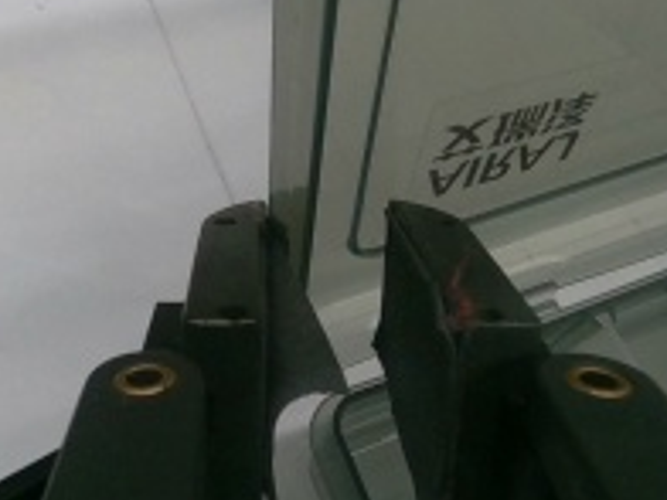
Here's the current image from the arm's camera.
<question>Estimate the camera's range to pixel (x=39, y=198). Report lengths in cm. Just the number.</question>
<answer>16.5</answer>
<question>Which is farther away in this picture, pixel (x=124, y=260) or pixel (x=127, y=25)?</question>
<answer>pixel (x=127, y=25)</answer>
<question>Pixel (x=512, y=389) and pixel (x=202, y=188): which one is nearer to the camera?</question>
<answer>pixel (x=512, y=389)</answer>
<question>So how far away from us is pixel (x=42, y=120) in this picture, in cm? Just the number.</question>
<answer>17.4</answer>
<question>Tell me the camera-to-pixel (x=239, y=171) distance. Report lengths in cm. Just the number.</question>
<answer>17.7</answer>
